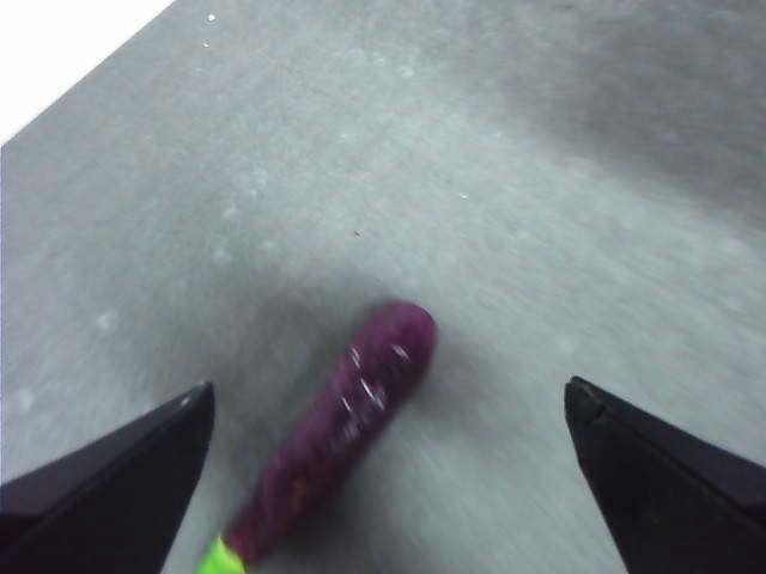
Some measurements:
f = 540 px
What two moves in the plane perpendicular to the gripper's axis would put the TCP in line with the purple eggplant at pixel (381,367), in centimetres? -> left 0.5; down 6.2
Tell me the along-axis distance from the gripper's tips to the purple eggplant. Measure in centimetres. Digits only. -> 12.7
